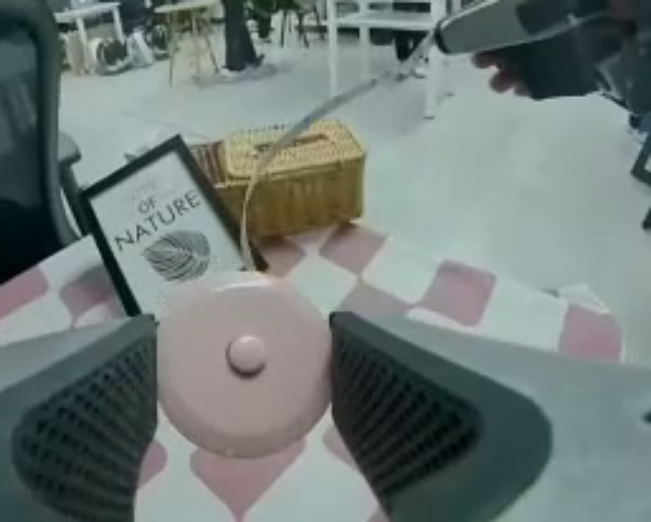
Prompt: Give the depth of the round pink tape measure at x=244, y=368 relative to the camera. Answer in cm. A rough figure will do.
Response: 12 centimetres

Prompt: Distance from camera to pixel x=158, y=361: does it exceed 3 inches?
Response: yep

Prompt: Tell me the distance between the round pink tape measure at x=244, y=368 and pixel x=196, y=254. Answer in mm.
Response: 303 millimetres

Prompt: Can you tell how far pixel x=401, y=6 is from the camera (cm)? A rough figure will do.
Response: 226 centimetres

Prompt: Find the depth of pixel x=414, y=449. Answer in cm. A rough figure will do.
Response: 10 centimetres

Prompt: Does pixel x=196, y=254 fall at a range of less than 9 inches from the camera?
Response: nope

